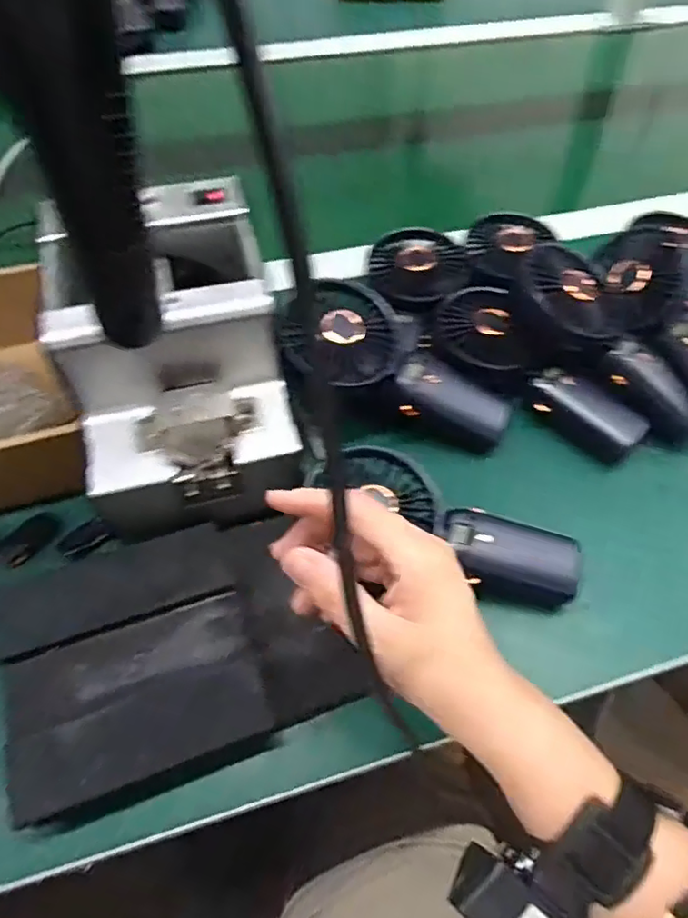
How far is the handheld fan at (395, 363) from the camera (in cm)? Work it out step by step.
Endpoints: (287, 304), (503, 433)
Real span ≈ 18.5 cm
Span in pixels = √((503 − 287)² + (433 − 304)²) = 252 px
Focal length ≈ 620 px
Distance = focal length × real span ÷ span in pixels = 620 × 18.5 ÷ 252 = 45.5 cm
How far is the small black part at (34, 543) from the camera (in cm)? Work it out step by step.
Endpoints: (3, 561), (58, 516)
Real span ≈ 4.8 cm
Span in pixels = √((58 − 3)² + (561 − 516)²) = 71 px
Distance = focal length × real span ÷ span in pixels = 620 × 4.8 ÷ 71 = 41.9 cm
